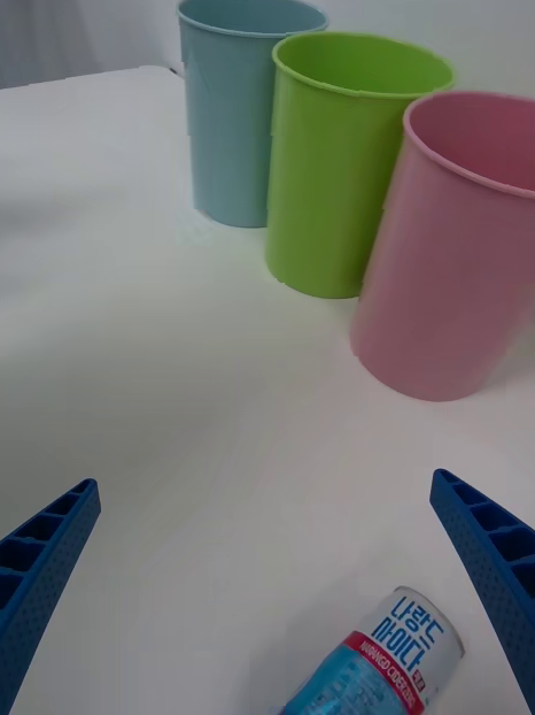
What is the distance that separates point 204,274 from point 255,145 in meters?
0.157

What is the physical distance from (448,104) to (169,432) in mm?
362

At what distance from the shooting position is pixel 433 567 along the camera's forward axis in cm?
34.0

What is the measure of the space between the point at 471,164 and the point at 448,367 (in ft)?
0.596

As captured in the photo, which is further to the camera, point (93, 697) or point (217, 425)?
point (217, 425)

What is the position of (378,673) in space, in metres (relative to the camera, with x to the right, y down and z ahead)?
(0.063, 0.179, 0.253)

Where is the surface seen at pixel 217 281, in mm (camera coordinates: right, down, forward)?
(-59, -90, 530)

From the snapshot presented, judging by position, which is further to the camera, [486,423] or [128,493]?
[486,423]

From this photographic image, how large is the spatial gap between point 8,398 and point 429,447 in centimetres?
38.6

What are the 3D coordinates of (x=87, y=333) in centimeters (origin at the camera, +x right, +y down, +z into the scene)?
(-18.6, -2.4, 46.5)

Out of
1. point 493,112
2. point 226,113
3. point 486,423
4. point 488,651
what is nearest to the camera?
point 488,651

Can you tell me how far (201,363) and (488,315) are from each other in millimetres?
260

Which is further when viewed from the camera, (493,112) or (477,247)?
(493,112)

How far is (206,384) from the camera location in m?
0.434

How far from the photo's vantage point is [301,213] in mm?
455

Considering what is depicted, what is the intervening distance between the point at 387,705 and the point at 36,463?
305 millimetres

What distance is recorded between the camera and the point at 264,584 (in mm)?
324

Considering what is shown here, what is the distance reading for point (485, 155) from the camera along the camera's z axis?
1.295 ft

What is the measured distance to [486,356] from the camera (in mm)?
389

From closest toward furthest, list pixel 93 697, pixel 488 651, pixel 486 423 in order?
1. pixel 93 697
2. pixel 488 651
3. pixel 486 423

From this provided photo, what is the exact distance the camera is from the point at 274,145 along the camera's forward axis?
17.50 inches

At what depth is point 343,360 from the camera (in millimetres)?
466

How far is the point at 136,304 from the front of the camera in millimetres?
497
